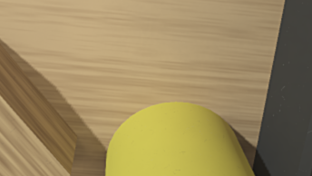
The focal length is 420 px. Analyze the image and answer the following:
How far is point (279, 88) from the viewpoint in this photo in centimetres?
24.7

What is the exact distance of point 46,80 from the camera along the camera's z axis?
0.251 m

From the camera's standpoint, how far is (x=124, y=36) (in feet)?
0.798

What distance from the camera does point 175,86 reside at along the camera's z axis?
26.0 cm

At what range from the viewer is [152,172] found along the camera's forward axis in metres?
0.206

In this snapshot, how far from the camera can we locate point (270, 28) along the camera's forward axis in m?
0.249

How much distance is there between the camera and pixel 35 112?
0.235m

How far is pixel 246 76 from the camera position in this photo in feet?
0.856

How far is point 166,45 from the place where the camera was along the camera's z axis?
24.8cm
